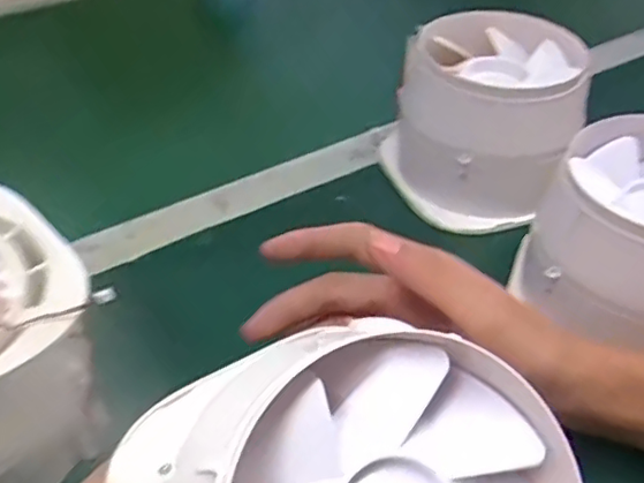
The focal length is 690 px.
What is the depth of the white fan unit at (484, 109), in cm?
48.9
